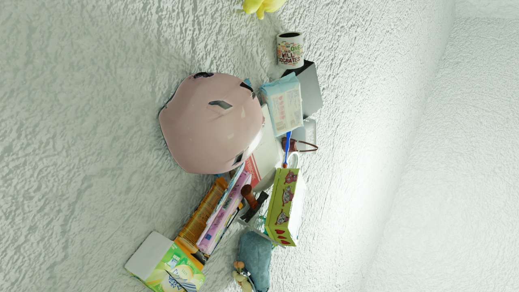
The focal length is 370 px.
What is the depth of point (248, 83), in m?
0.969
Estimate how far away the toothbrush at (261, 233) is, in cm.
108.3
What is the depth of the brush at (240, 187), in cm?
107.9
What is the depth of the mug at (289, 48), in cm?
109.3
